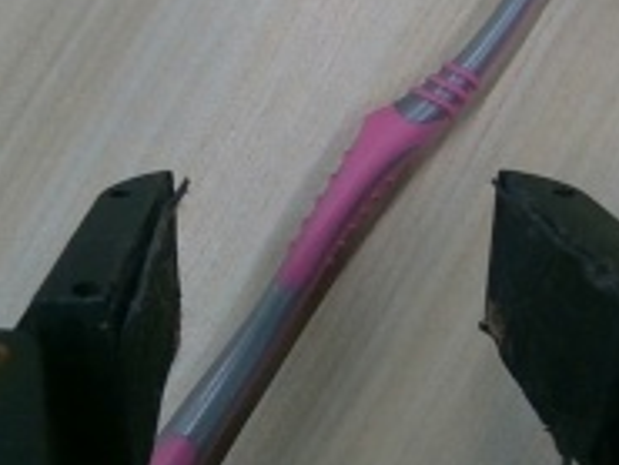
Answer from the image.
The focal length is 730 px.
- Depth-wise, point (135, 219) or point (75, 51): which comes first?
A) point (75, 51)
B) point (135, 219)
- B) point (135, 219)
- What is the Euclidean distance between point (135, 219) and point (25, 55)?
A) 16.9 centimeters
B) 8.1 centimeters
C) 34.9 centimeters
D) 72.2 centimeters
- B) 8.1 centimeters
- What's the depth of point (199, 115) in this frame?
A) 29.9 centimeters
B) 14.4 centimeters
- B) 14.4 centimeters
